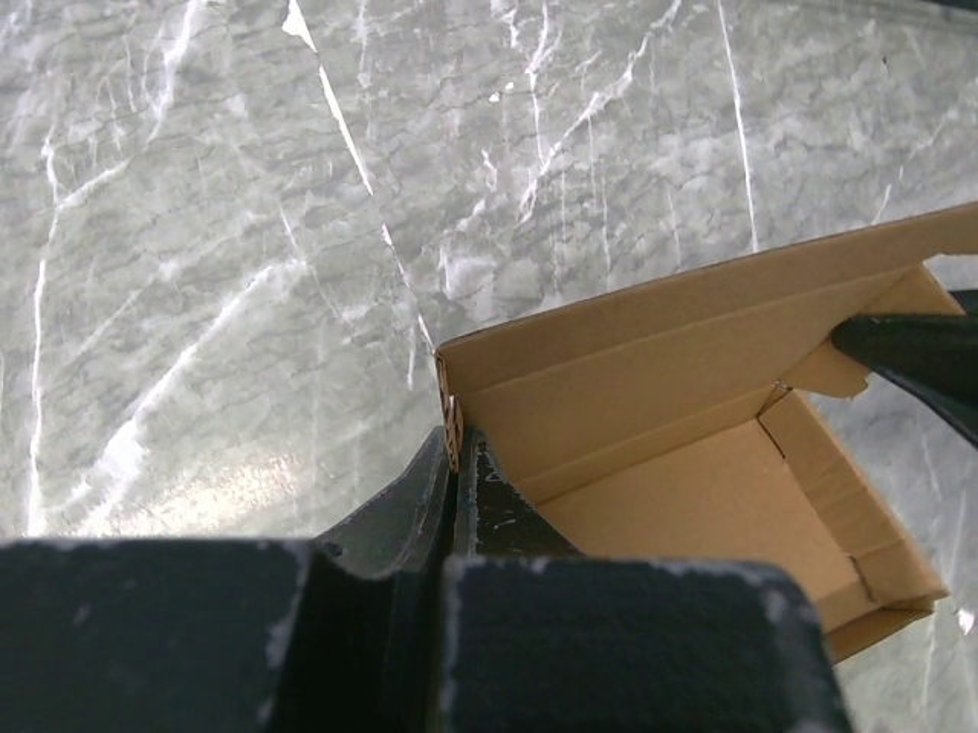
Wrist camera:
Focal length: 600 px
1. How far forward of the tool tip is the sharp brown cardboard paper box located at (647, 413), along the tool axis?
0.030 m
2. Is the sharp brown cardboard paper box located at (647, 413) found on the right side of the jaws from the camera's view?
yes
